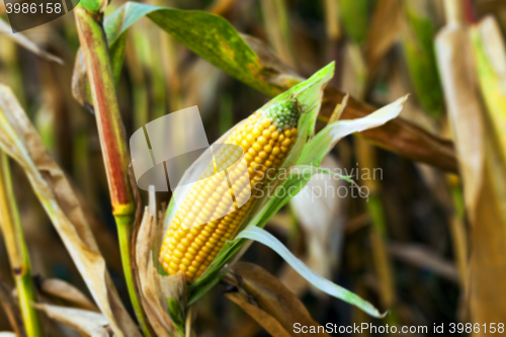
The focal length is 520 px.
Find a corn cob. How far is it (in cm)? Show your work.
Pixel: (212, 193)
Opposite edges: (169, 272), (294, 100)
Span in the image = sqrt((294 - 169)**2 + (272 - 100)**2) = 213 px
True span ~ 15.5 cm
Distance from the camera = focal length * true span / span in the image = 520 * 15.5 / 213 = 37.8 cm
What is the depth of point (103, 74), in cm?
38.4
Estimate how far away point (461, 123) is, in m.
0.570
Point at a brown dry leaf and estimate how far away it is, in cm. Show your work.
Pixel: (354, 109)
Opposite edges: (243, 36), (455, 166)
Span in the image = sqrt((455 - 243)**2 + (166 - 36)**2) = 249 px
True span ~ 24.0 cm
Distance from the camera = focal length * true span / span in the image = 520 * 24.0 / 249 = 50.1 cm
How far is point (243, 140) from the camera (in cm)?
37.4
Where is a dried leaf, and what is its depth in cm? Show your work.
Pixel: (271, 75)
Opposite edges: (119, 8), (453, 160)
Span in the image = sqrt((453 - 119)**2 + (160 - 8)**2) = 367 px
True span ~ 33.0 cm
Distance from the camera = focal length * true span / span in the image = 520 * 33.0 / 367 = 46.8 cm
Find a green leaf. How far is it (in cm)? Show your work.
Pixel: (270, 204)
Opposite edges: (191, 302), (333, 63)
Span in the image = sqrt((333 - 191)**2 + (302 - 63)**2) = 278 px
True span ~ 21.6 cm
Distance from the camera = focal length * true span / span in the image = 520 * 21.6 / 278 = 40.4 cm
